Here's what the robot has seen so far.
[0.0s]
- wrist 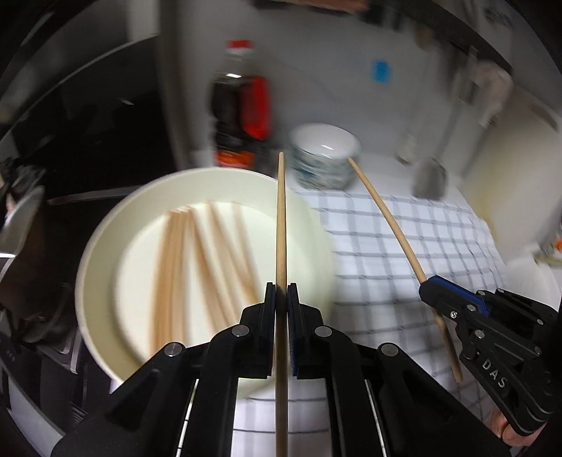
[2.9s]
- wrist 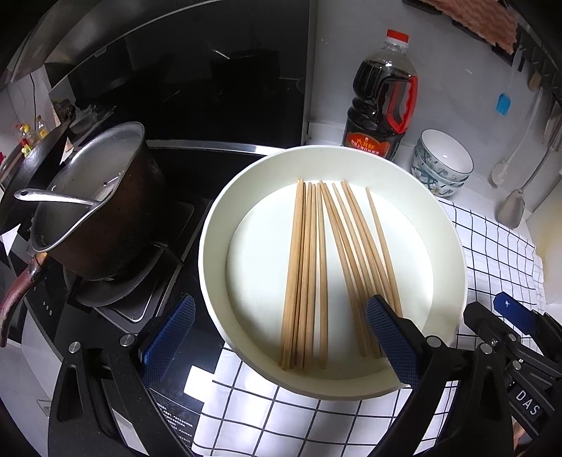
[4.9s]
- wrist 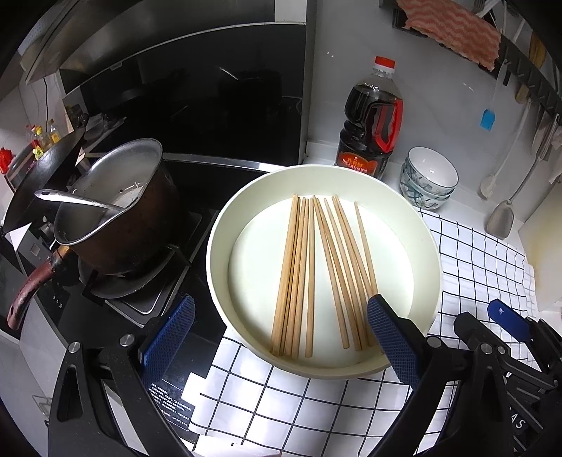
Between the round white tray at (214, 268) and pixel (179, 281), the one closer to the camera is the round white tray at (214, 268).
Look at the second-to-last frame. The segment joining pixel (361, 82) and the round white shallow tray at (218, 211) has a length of 26.1 cm.
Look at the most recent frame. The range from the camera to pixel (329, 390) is 20.7 cm.
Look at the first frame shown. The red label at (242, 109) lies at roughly 27.7 cm from the camera.
